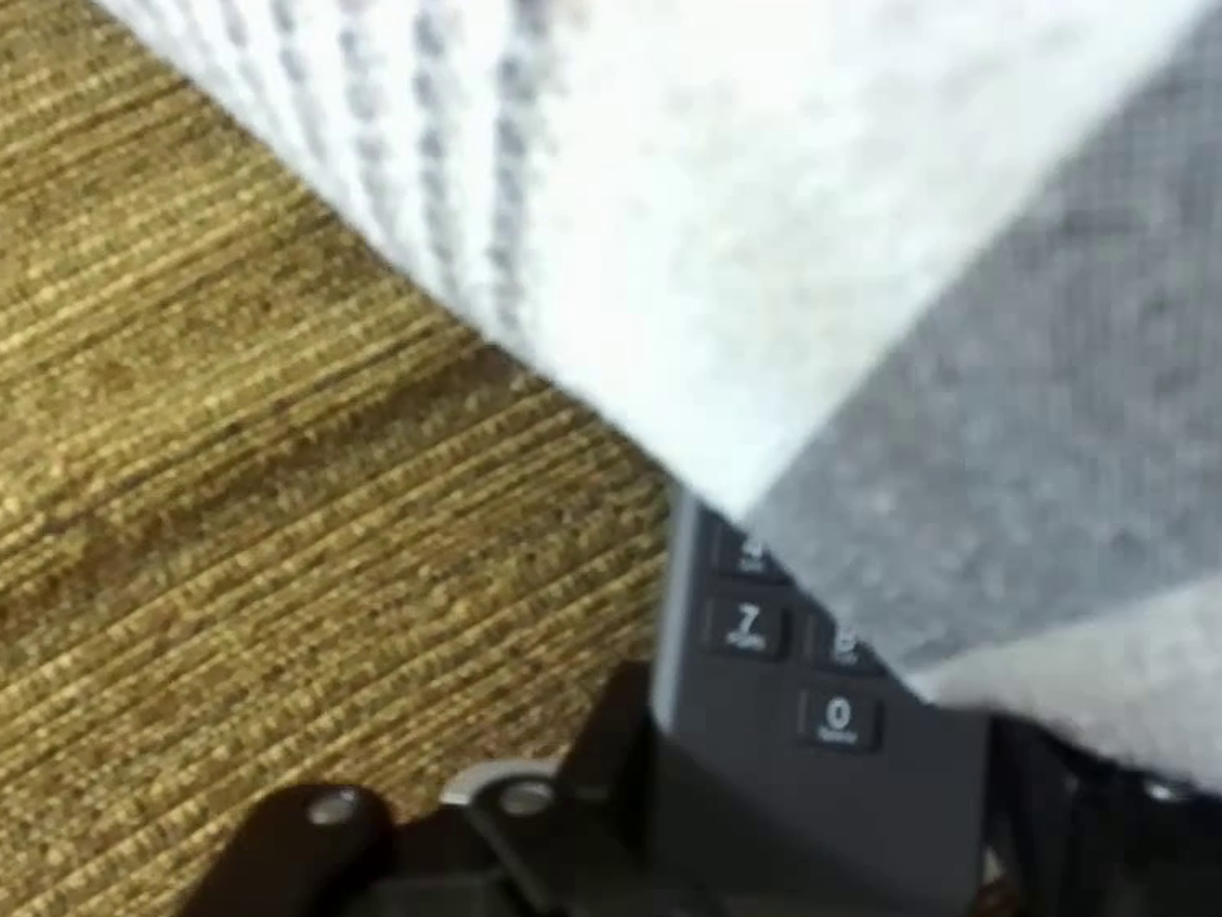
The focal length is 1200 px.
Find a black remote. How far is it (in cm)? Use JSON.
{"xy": [798, 826], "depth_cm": 14.6}
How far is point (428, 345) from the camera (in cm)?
16.3
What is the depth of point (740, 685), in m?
0.147
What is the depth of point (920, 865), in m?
0.145
